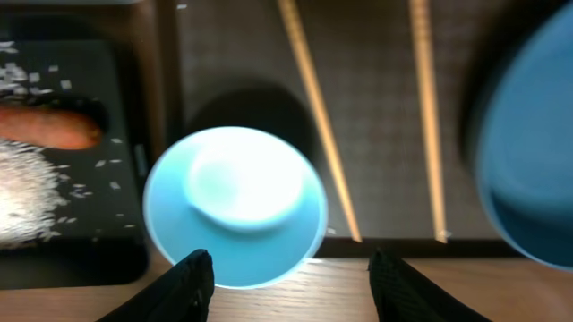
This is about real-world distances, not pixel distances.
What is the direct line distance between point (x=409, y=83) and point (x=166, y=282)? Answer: approx 20.9 centimeters
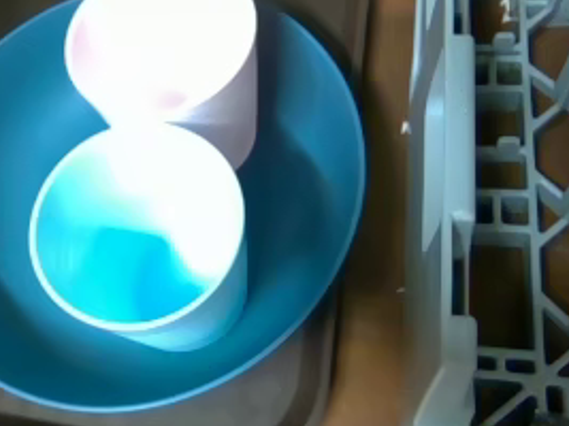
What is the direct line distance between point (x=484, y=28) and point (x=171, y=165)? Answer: approx 17.8 centimeters
